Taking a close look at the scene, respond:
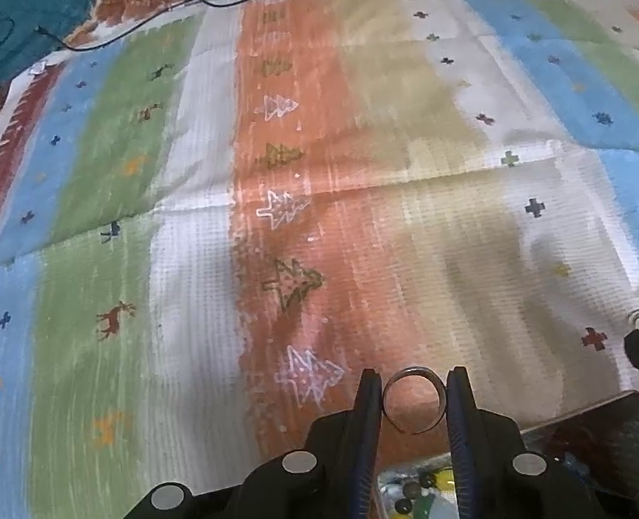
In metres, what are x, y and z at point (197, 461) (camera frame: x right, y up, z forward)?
(-0.077, -0.116, 0.227)

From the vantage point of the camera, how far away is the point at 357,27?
47.9 cm

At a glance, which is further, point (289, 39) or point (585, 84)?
point (289, 39)

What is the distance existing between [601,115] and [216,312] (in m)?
0.42

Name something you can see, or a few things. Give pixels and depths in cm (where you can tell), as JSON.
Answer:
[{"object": "open metal jewelry box", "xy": [588, 440], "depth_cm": 15.8}, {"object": "striped cloth", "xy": [476, 167], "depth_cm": 33.2}, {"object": "silver open bangle", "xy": [414, 402]}]

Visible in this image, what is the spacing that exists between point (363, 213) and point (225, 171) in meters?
0.13

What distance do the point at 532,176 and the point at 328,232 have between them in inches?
6.88

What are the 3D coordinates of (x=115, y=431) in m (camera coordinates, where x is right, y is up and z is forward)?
(-0.138, -0.107, 0.244)

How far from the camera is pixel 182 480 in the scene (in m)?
0.22

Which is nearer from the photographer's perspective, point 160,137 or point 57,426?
point 57,426

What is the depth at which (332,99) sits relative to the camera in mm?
403

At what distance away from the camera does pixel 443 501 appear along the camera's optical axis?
0.20 m

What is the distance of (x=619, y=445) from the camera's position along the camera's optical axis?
154mm

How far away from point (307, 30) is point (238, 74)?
4.52 inches

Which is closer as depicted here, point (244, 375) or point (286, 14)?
point (244, 375)

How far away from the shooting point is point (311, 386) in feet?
0.82

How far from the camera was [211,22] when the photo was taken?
52.3 centimetres

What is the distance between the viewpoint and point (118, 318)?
292 millimetres
